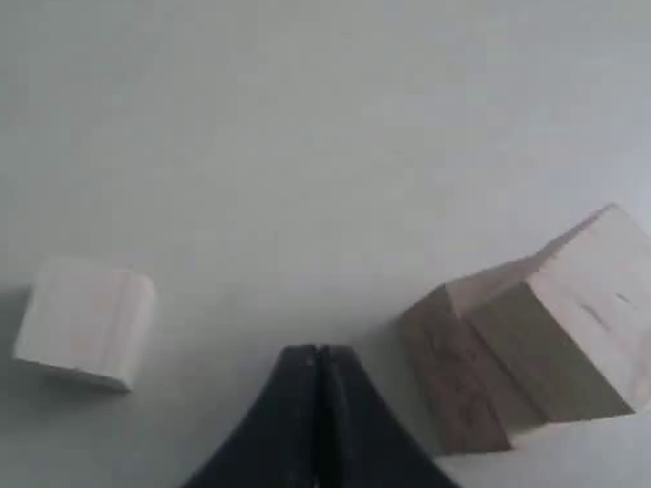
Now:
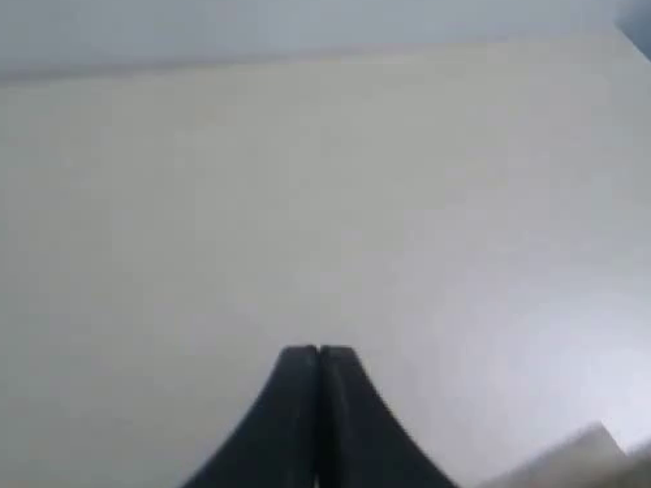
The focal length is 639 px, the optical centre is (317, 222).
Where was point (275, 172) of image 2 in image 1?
[362, 13]
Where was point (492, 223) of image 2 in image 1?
[583, 63]
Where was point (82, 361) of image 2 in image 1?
[186, 160]
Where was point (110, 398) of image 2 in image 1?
[204, 189]
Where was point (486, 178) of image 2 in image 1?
[590, 17]
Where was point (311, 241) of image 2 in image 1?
[385, 77]
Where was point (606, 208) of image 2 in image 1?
out of view
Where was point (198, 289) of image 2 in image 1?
[278, 114]
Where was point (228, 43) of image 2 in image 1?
out of view
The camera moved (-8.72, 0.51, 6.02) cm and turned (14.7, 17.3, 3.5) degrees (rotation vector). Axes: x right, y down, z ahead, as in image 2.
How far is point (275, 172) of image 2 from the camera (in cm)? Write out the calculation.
In image 1: (362, 13)
Lens distortion: small
Without the rotation = (362, 13) rotated by (-14.7, -17.3, -3.5) degrees = (160, 185)
Shift in x = 160 - 275 = -115 px
Pixels from centre = 160 - 317 = -157 px
Depth = (focal length · move right - pixels from centre · move ahead) / shift = (639 · (-8.72) - (-157) · 6.02) / (-115) = (-5572.08 - (-945.14)) / (-115) = -4626.94 / (-115) = 40.2 cm
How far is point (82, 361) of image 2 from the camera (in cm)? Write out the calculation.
In image 1: (186, 160)
Lens distortion: small
Without the rotation = (186, 160) rotated by (-14.7, -17.3, -3.5) degrees = (-38, 345)
Shift in x = -38 - 82 = -120 px
Pixels from centre = -38 - 317 = -355 px
Depth = (focal length · move right - pixels from centre · move ahead) / shift = (639 · (-8.72) - (-355) · 6.02) / (-120) = (-5572.08 - (-2137.1)) / (-120) = -3434.98 / (-120) = 28.6 cm
